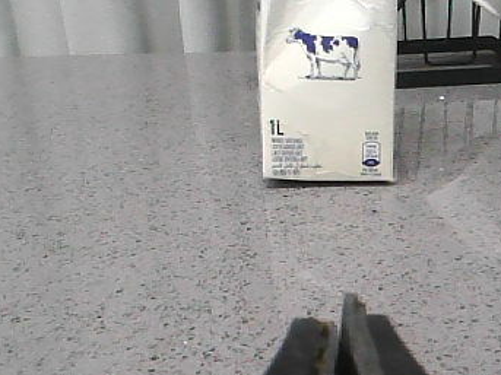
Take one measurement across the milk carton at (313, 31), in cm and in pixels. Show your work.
True size ≈ 7.3 cm
Edge pixels: (256, 30), (396, 34)
Size in the image = sqrt((396 - 256)^2 + (34 - 30)^2) = 140 px
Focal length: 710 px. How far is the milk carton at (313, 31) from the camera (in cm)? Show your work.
Distance = focal length * true size / size in the image = 710 * 7.3 / 140 = 37.0 cm
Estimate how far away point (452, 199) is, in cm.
38.8
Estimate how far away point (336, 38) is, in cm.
37.3
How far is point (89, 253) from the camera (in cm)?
34.1
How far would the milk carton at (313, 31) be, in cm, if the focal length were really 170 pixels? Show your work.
Distance = focal length * true size / size in the image = 170 * 7.3 / 140 = 8.9 cm
